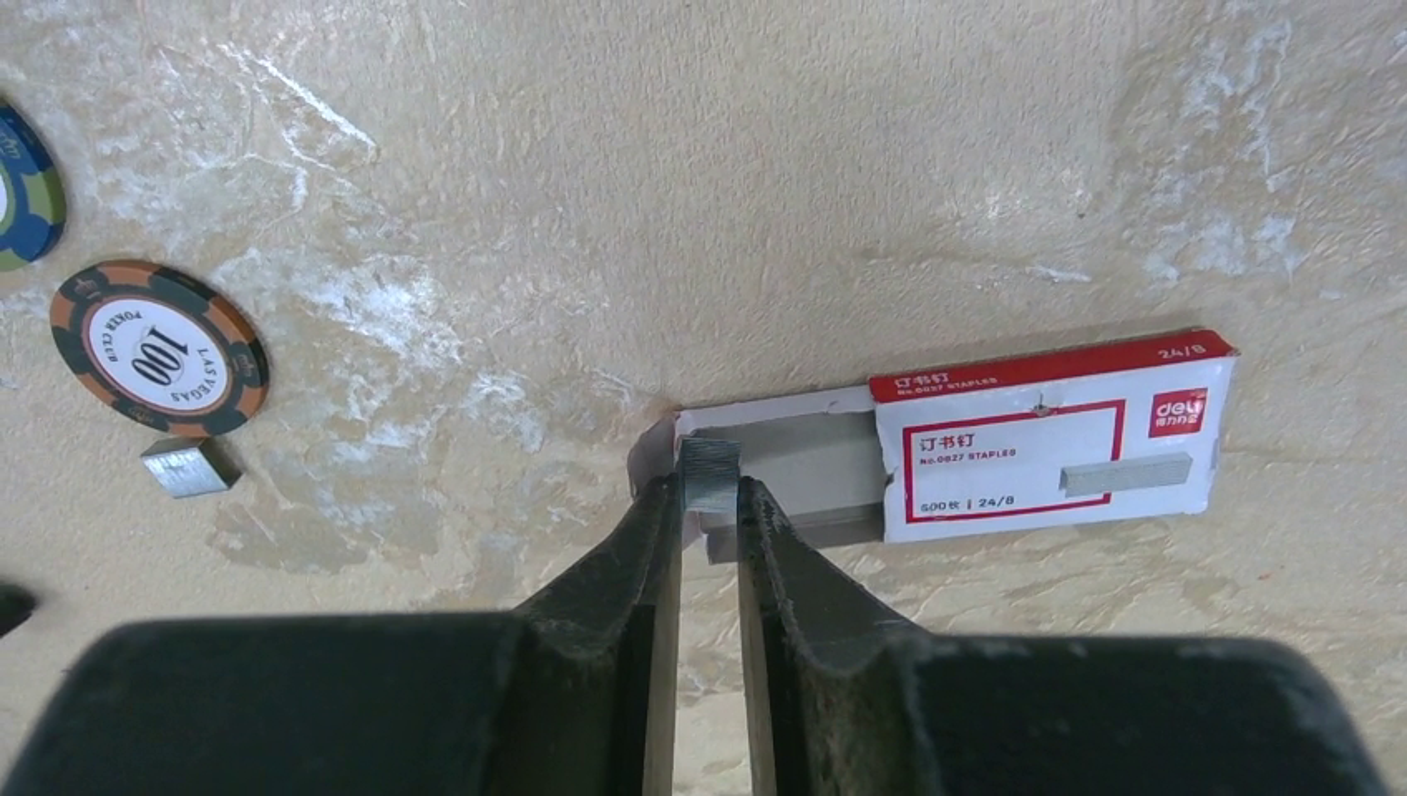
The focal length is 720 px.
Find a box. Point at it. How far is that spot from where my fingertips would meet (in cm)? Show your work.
Where the fingertips would meet: at (707, 535), depth: about 14.8 cm
Box: at (1057, 438), depth: about 14.2 cm
Ahead = object depth - fingertip depth = 14.2 - 14.8 = -0.6 cm
Right of the fingertips: about 7.0 cm
Down from the fingertips: about -2.0 cm
Distance = sqrt(ahead^2 + right^2 + down^2) = sqrt((-0.6)^2 + 7.0^2 + (-2.0)^2) = 7.3 cm
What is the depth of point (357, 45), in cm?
11.5
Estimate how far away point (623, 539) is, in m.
0.11
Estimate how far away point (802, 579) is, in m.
0.09
